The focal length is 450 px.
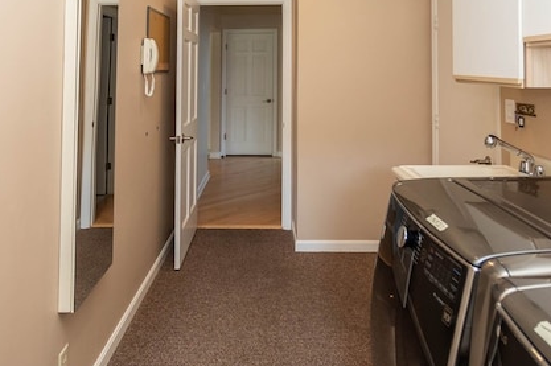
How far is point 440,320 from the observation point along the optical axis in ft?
3.09

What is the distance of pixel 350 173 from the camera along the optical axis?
3.49 metres

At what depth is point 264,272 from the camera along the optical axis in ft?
10.4

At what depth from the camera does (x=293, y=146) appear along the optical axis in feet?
13.0

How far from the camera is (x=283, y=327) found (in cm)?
246

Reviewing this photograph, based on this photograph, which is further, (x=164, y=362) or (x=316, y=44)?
(x=316, y=44)

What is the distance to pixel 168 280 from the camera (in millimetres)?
3053

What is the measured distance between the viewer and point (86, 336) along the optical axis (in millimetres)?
1953

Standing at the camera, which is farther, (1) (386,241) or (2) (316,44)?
(2) (316,44)

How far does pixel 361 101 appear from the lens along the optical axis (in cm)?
340

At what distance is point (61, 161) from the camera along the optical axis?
1.63 meters

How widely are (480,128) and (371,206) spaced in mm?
1141

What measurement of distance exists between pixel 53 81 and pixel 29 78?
0.14 m

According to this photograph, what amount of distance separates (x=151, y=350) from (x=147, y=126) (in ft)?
4.30

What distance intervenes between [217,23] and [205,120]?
223cm

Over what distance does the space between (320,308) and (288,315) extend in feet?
0.66

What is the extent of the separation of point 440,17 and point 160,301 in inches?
106

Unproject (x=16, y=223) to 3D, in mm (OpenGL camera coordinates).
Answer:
(-759, -118, -1373)

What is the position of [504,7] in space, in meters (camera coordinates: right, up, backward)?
(0.87, 0.67, -1.62)

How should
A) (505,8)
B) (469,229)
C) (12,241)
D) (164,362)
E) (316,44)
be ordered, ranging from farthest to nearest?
(316,44), (164,362), (505,8), (12,241), (469,229)

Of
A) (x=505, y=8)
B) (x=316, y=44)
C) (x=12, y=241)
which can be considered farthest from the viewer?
(x=316, y=44)

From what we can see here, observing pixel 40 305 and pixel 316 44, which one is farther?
pixel 316 44

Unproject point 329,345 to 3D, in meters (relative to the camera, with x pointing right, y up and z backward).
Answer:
(0.27, -0.81, -2.27)
